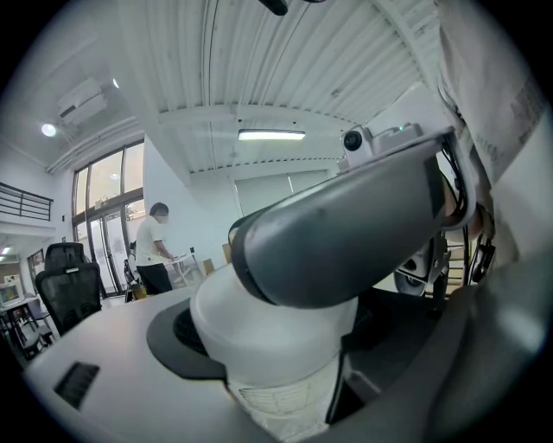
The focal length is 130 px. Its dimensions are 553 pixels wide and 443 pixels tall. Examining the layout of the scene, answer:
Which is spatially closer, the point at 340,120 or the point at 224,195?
the point at 340,120

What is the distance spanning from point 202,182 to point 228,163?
80.2cm

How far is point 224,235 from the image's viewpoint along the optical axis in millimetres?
3081

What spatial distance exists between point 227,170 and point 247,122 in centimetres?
165.2

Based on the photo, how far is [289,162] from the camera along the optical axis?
3.905 meters

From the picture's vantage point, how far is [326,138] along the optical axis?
290.5 centimetres

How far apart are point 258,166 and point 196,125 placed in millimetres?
2129

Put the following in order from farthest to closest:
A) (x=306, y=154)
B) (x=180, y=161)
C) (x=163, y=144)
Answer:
1. (x=306, y=154)
2. (x=180, y=161)
3. (x=163, y=144)

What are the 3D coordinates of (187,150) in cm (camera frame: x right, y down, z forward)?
(-164.7, -129.7, 199.8)

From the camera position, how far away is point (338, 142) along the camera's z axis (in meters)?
3.175

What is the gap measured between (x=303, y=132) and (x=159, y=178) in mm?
3447

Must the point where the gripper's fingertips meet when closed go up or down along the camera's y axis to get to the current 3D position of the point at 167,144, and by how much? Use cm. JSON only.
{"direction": "up", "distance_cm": 119.5}

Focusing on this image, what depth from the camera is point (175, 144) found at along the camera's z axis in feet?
5.550

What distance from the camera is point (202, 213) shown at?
2937 mm

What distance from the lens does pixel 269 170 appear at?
364.2cm

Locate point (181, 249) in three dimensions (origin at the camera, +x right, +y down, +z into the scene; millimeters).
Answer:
(-2248, 694, 2651)

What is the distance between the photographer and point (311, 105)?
171.4 centimetres

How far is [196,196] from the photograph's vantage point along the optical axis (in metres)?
2.905

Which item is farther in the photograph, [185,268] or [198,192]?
[198,192]

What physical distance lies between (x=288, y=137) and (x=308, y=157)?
6.993 feet

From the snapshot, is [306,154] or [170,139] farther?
[306,154]

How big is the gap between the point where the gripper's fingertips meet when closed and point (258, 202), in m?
3.521

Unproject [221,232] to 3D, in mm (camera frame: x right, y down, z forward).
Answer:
(-1343, 296, 3069)

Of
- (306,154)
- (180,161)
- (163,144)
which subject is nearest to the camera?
(163,144)

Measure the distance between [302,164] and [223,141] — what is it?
274.8 cm

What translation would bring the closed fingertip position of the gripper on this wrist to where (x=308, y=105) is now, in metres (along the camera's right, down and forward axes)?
(0.524, -1.928, 1.571)

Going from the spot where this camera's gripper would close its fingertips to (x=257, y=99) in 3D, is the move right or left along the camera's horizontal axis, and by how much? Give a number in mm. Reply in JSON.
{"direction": "left", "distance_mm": 258}
